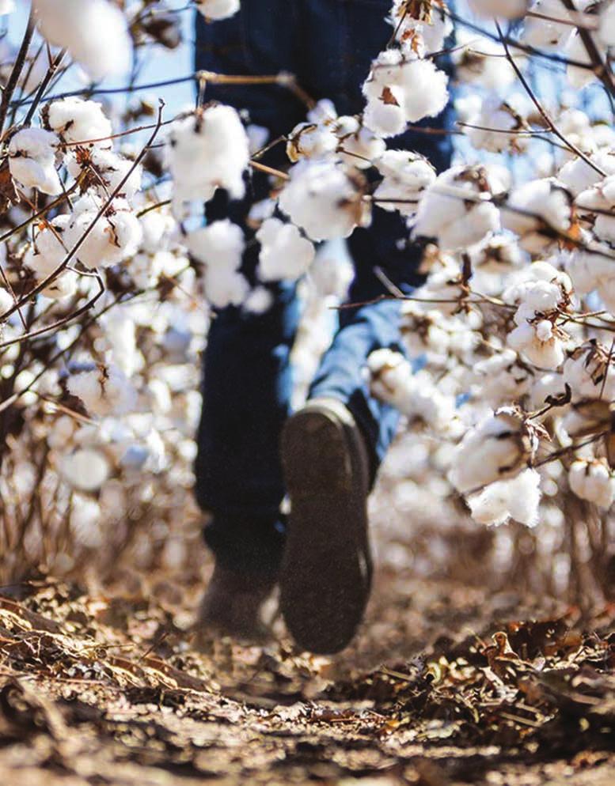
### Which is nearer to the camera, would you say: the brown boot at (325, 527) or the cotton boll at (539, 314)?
the cotton boll

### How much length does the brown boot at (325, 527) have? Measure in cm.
approx. 27.5 cm

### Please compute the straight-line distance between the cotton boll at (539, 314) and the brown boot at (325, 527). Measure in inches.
approx. 15.9 in

